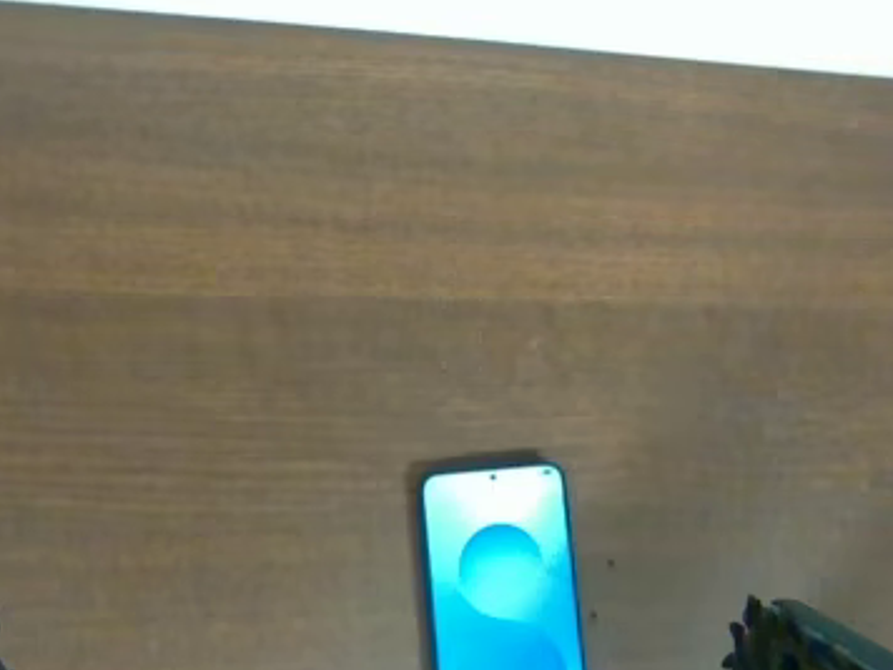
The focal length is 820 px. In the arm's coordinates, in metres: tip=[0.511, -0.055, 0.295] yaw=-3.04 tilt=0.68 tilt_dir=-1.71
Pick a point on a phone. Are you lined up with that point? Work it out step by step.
Phone: pixel (507, 633)
Going straight down, the gripper lands at: (251, 542)
Error right in the image: about 0.124 m
Error up in the image: about -0.043 m
Image right, in the arm's axes = (cos(yaw), sin(yaw)) = (cos(-3.04), sin(-3.04)) = (-0.995, -0.101)
Image up, in the arm's axes = (-sin(yaw), cos(yaw)) = (0.101, -0.995)
Move = error right * image right + error up * image up = 0.124 * (-0.995, -0.101) + (-0.043) * (0.101, -0.995) = (-0.128, 0.030) m
New position = tip + move = (0.511, -0.055) + (-0.128, 0.030) = (0.383, -0.025) m
Distance to move = sqrt((-0.128)^2 + 0.030^2) = 0.131 m
Lined up (within 0.02 m)? 0.131 >= 0.02, so no
